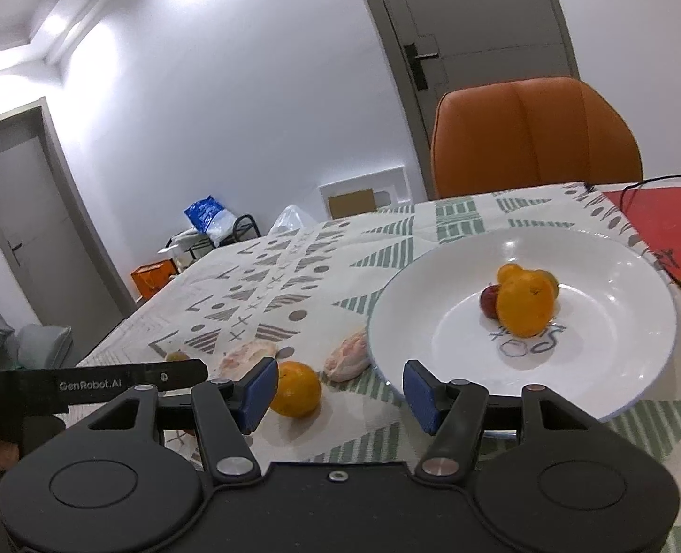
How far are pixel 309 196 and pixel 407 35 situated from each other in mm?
991

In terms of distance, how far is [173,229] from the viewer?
2.241 m

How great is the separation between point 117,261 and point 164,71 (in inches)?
61.47

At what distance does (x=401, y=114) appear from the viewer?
1519 millimetres

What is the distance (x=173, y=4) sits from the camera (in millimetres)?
1413

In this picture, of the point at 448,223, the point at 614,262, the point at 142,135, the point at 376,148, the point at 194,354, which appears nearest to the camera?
the point at 614,262

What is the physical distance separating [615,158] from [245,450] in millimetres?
798

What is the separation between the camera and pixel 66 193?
2052mm

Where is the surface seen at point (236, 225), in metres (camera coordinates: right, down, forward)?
(-0.574, -0.281, 1.865)

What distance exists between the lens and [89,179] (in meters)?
2.194

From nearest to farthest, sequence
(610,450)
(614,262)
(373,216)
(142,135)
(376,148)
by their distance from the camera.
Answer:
(610,450) → (614,262) → (373,216) → (376,148) → (142,135)

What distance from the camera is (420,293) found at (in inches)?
10.43

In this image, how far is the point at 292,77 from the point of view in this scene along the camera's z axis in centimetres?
154.6

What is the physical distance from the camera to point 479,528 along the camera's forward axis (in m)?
0.039

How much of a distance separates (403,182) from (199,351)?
150.0 centimetres

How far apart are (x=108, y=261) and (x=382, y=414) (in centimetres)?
285.9

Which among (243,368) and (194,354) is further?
(194,354)

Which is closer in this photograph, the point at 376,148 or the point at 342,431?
the point at 342,431

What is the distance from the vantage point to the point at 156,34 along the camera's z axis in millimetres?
1532

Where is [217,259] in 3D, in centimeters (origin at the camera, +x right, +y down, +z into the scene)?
(-22.3, -3.2, 60.6)

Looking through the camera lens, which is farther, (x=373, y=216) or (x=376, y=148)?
(x=376, y=148)

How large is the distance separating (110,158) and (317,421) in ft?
8.829

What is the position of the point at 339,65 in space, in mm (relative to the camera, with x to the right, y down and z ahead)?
(-6, -1011, 1462)
